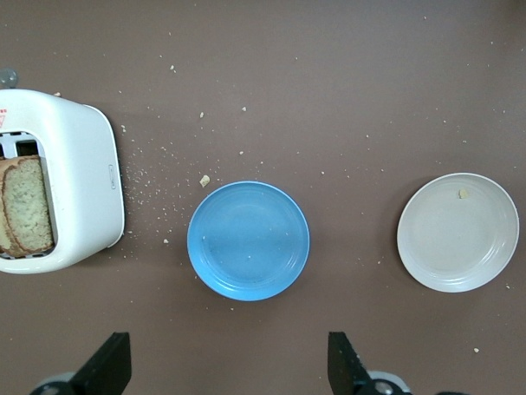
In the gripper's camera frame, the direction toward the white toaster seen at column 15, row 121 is up.
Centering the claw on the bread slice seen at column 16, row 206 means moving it 0.242 metres to the left and 0.051 metres up.
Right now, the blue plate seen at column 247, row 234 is 0.396 metres from the gripper tips.
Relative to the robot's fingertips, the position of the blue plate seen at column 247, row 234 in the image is higher.
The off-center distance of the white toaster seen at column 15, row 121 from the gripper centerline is 0.264 metres to the left.
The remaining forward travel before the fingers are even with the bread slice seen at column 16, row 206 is 0.198 metres.
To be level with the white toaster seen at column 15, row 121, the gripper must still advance 0.234 metres.
